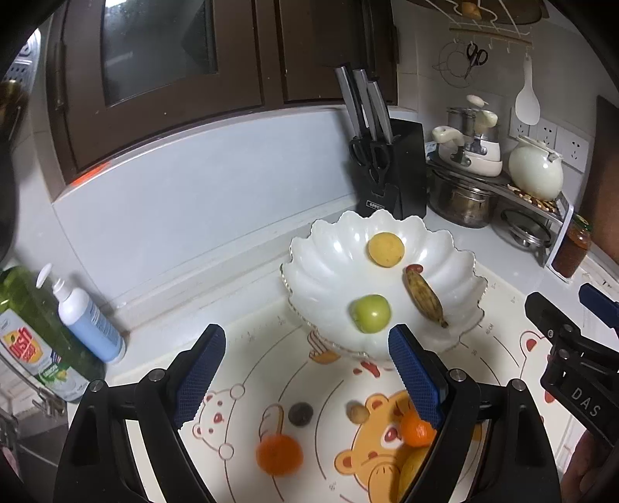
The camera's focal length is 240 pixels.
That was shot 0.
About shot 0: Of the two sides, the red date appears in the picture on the right.
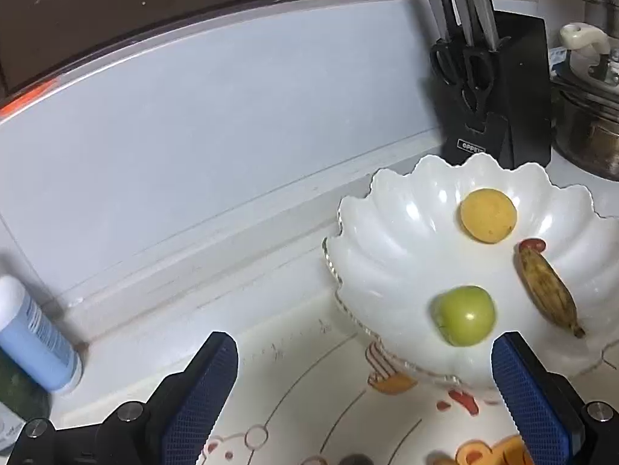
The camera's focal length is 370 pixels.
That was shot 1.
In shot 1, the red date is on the right.
